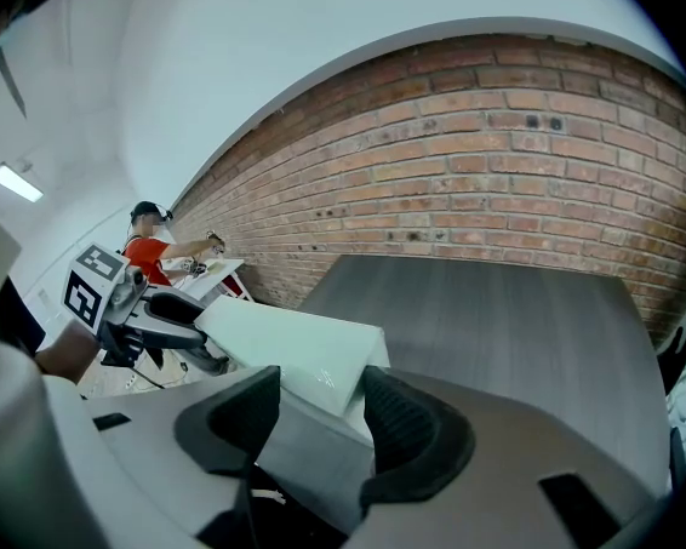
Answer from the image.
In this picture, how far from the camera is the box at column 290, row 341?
11.1 cm

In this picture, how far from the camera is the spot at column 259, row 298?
191.1 cm

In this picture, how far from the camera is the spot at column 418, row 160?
50.0 cm

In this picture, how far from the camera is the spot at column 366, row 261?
79.4 cm

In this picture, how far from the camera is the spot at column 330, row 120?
52.2 cm

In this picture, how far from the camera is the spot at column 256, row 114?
47.5 cm

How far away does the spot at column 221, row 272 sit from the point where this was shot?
119.8 cm

